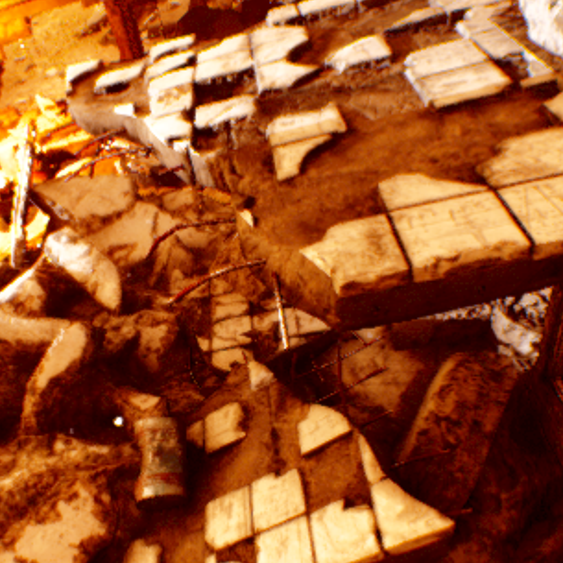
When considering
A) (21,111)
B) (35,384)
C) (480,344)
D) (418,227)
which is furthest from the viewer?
(21,111)

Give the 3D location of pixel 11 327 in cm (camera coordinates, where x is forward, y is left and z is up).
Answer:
(707, 342, -59)

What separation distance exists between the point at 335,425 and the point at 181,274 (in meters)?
4.34

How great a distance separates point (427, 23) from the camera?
575cm

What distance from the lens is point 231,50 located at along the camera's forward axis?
6252 millimetres

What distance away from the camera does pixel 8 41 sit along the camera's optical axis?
15681mm

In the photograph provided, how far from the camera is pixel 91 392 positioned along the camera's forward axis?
259 inches

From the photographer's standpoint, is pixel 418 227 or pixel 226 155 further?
pixel 226 155

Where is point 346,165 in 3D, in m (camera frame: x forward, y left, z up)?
(4.12, -0.39, 0.72)

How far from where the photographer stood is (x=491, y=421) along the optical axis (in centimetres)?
520

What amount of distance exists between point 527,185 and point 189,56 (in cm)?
420

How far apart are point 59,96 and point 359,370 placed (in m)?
13.6

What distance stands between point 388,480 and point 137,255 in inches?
239

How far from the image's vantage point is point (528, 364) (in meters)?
6.00

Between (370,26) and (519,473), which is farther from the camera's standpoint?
(370,26)

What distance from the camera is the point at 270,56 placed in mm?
5829

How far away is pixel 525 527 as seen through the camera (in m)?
5.64

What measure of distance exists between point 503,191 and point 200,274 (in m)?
6.03

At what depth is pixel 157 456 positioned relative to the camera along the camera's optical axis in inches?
217

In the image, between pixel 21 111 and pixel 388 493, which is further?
pixel 21 111

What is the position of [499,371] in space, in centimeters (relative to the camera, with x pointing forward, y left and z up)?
(544, -186, -84)

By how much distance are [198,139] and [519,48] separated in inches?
96.3

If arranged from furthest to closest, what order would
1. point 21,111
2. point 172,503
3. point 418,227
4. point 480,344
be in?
point 21,111
point 480,344
point 172,503
point 418,227
